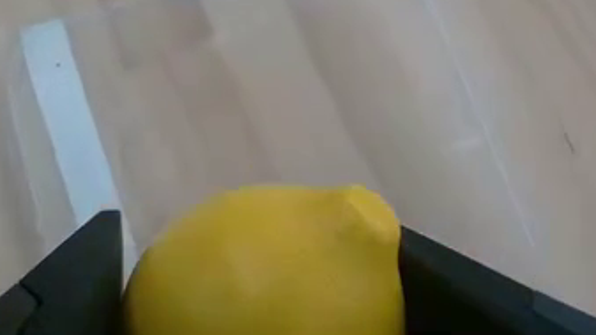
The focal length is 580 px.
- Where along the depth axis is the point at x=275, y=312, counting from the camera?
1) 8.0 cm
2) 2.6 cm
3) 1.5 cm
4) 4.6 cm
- 1)
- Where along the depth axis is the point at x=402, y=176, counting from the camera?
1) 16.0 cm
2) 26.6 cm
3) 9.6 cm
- 1)
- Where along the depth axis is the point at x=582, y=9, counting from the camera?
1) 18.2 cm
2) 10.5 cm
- 1)
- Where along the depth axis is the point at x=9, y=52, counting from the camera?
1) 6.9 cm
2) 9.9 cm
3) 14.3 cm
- 3)
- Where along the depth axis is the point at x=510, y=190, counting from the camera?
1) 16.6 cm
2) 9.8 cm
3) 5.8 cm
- 1)
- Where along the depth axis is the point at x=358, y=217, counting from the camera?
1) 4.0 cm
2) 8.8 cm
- 2)
